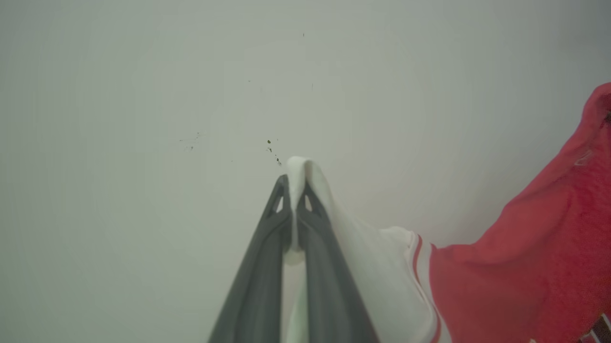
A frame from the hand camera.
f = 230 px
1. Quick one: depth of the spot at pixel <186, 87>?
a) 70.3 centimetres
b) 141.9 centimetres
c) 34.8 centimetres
c) 34.8 centimetres
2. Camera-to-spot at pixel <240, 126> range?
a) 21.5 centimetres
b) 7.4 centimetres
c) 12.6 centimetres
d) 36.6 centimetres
d) 36.6 centimetres
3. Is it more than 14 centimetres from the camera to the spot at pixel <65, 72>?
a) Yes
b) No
a) Yes
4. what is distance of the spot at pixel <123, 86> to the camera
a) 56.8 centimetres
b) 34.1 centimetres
b) 34.1 centimetres
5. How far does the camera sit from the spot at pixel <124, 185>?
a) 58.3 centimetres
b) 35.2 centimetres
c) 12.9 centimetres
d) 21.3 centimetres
b) 35.2 centimetres
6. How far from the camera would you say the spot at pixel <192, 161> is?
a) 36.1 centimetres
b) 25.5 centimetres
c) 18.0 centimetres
a) 36.1 centimetres
